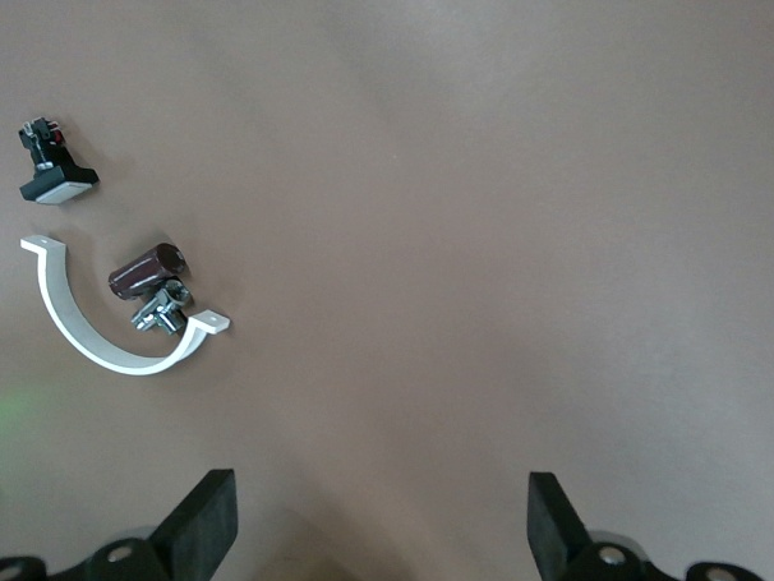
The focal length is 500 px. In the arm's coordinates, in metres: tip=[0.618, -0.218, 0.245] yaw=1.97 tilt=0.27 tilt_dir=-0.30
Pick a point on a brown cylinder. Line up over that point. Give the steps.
Brown cylinder: at (157, 264)
Going straight down, the gripper lands at: (454, 298)
Error right in the picture ≈ -0.248 m
Error up in the picture ≈ 0.027 m
Picture right, in the arm's axes = (cos(yaw), sin(yaw)) = (cos(1.97), sin(1.97)) = (-0.389, 0.921)
Picture up, in the arm's axes = (-sin(yaw), cos(yaw)) = (-0.921, -0.389)
Move = error right × picture right + error up × picture up = -0.248 × (-0.389, 0.921) + 0.027 × (-0.921, -0.389) = (0.072, -0.239) m
Target = tip + move = (0.618, -0.218) + (0.072, -0.239) = (0.690, -0.457) m
Distance to move = √(0.072² + (-0.239)²) = 0.250 m
Lined up before moving (within 0.02 m)? 0.250 ≥ 0.02, so no
